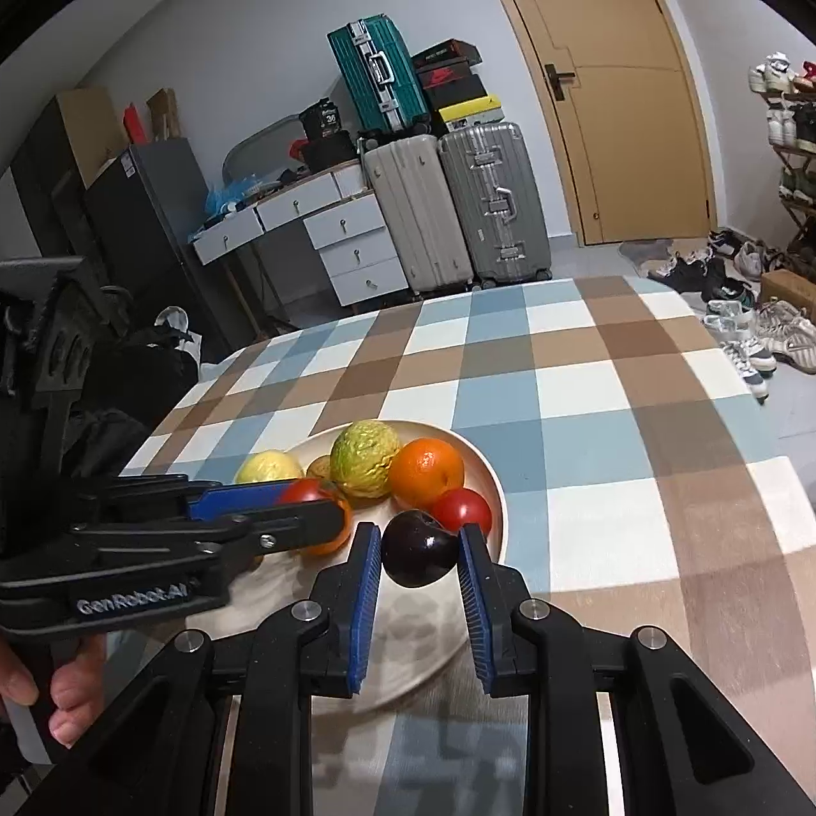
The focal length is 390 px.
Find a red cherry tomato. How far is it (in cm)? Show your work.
Pixel: (457, 508)
Edge pixels: (433, 505), (491, 515)
Size in pixels = sqrt((491 - 433)^2 + (515 - 505)^2) = 59 px
Real size: about 2.9 cm
Depth = focal length * real size / size in pixels = 390 * 2.9 / 59 = 19.2 cm
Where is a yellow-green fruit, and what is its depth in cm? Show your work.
Pixel: (365, 450)
Edge pixels: (353, 495), (373, 420)
Size in pixels = sqrt((373 - 353)^2 + (495 - 420)^2) = 78 px
Real size: about 4.6 cm
Depth = focal length * real size / size in pixels = 390 * 4.6 / 78 = 23.0 cm
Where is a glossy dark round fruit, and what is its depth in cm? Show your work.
Pixel: (418, 548)
Edge pixels: (386, 528), (445, 574)
Size in pixels = sqrt((445 - 386)^2 + (574 - 528)^2) = 75 px
Real size: about 2.4 cm
Depth = focal length * real size / size in pixels = 390 * 2.4 / 75 = 12.5 cm
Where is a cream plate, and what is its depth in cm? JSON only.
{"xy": [418, 626], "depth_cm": 17.6}
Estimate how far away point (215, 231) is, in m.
1.541
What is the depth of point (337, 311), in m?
1.990
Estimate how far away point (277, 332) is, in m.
2.163
